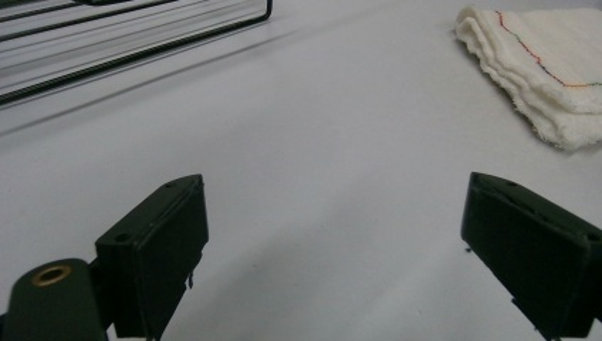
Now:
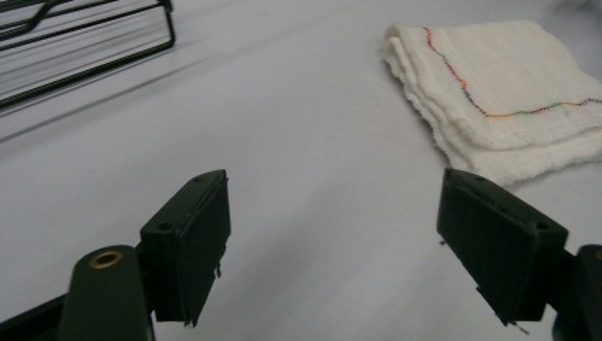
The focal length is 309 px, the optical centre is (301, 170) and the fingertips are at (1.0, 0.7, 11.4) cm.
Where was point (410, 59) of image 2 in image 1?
[487, 36]
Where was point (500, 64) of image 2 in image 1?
[571, 44]
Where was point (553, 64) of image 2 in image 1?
out of view
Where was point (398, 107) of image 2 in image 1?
[475, 79]
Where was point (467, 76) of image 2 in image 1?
[541, 52]
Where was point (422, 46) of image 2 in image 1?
[496, 26]
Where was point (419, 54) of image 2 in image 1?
[495, 32]
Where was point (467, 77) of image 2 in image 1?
[541, 53]
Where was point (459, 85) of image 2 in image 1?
[534, 60]
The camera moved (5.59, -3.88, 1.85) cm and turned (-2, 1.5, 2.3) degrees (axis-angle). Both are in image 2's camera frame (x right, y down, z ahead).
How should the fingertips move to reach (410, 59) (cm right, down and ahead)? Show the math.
Match in image 1: (487, 36)
Lens distortion: small
Without the rotation = (487, 36) rotated by (2, -1.5, -2.3) degrees = (473, 18)
Parallax in x = 473 - 410 = 63 px
Pixels from centre = 473 - 301 = 172 px
Depth = (focal length * move right - pixels from centre * move ahead) / parallax = (309 * 5.59 - 172 * 1.85) / 63 = (1727.31 - 318.2) / 63 = 1409.11 / 63 = 22.4 cm
Right of the camera = (x - centre x) * depth / focal length = (410 - 301) * 22.4 / 309 = 7.9 cm
Down from the camera = (y - centre y) * depth / focal length = (59 - 170) * 22.4 / 309 = -8.0 cm
Offset = (right, down, depth) - fingertips = (7.9, -8.0, 22.4) - (1.0, 0.7, 11.4) = (6.9, -8.7, 11.0) cm
Between the fingers? no
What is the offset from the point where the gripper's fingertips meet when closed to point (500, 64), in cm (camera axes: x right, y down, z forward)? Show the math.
Match in image 1: (571, 44)
Lens distortion: small
Without the rotation = (571, 44) rotated by (2, -1.5, -2.3) degrees = (556, 24)
Parallax in x = 556 - 500 = 56 px
Pixels from centre = 556 - 301 = 255 px
Depth = (focal length * move right - pixels from centre * move ahead) / parallax = (309 * 5.59 - 255 * 1.85) / 56 = (1727.31 - 471.75) / 56 = 1255.56 / 56 = 22.4 cm
Right of the camera = (x - centre x) * depth / focal length = (500 - 301) * 22.4 / 309 = 14.4 cm
Down from the camera = (y - centre y) * depth / focal length = (64 - 170) * 22.4 / 309 = -7.7 cm
Offset = (right, down, depth) - fingertips = (14.4, -7.7, 22.4) - (1.0, 0.7, 11.4) = (13.4, -8.4, 11.0) cm
Between the fingers? no
